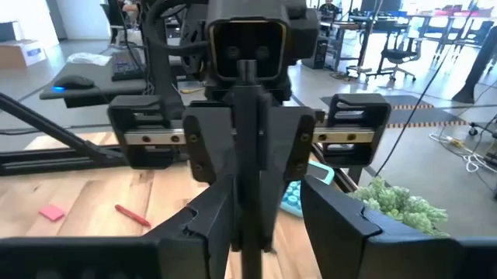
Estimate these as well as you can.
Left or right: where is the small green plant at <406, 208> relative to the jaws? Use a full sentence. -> With respect to the fingers, the small green plant at <406, 208> is located on the right.
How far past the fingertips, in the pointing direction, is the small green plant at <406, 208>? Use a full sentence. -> Along the gripper's pointing direction, the small green plant at <406, 208> lies ahead of the fingertips by 154 millimeters.
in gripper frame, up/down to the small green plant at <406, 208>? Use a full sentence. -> In the gripper frame, the vertical correction needed to align with the small green plant at <406, 208> is 122 millimeters down.
